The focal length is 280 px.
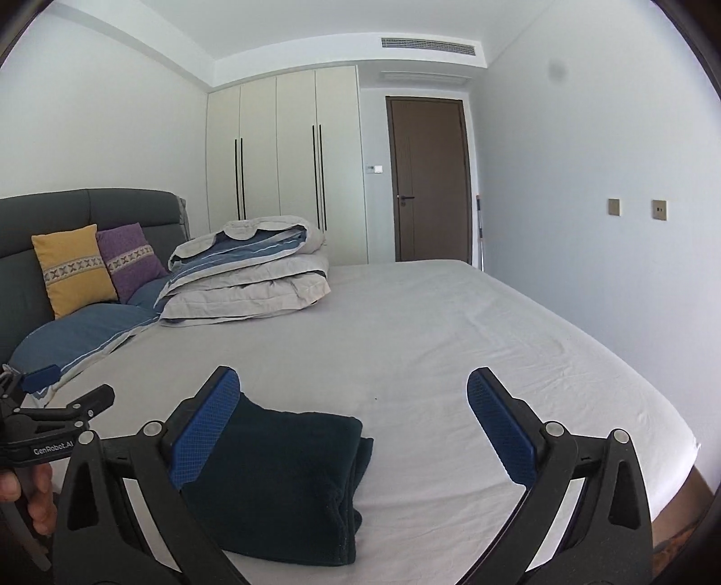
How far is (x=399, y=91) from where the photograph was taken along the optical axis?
2.36 meters

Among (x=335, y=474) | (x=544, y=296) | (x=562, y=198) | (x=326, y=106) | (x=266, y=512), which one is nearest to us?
(x=266, y=512)

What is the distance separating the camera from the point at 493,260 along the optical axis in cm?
233.3

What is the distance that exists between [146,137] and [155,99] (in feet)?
1.21

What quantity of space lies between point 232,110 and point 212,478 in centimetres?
290.8

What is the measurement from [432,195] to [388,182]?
1.510 feet

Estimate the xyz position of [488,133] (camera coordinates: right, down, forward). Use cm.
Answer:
(125.3, -145.4, 207.0)

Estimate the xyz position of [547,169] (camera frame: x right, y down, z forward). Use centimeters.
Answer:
(128.9, -79.9, 139.5)

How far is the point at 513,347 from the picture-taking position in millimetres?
579

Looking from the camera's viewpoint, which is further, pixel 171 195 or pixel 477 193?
pixel 477 193

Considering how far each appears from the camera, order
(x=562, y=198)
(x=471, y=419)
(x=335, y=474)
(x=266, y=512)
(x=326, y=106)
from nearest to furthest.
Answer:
(x=266, y=512), (x=335, y=474), (x=471, y=419), (x=562, y=198), (x=326, y=106)

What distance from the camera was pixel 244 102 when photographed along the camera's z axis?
210.8 cm

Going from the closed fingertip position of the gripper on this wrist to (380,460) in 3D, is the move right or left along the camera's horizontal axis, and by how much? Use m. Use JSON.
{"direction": "right", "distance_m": 0.038}

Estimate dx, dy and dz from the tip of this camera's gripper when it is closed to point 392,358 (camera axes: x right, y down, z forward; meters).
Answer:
(0.089, 0.120, 0.490)

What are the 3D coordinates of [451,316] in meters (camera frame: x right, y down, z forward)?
(0.302, 0.079, 0.815)

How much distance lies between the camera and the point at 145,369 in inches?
23.08

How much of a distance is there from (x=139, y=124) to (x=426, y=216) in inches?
106.30

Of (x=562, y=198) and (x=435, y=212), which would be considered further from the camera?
(x=435, y=212)

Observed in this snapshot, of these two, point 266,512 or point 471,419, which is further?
point 471,419

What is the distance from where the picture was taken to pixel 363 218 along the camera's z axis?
2.37 meters

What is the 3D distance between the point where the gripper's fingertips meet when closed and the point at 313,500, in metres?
0.24

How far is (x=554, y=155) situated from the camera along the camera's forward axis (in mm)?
1288

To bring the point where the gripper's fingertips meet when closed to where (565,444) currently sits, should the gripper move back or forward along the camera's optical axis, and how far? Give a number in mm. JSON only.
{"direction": "back", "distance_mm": 75}

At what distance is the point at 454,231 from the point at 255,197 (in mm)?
1963

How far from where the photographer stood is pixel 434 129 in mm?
2429

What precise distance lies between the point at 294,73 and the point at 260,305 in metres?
2.37

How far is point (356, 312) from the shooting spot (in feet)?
3.02
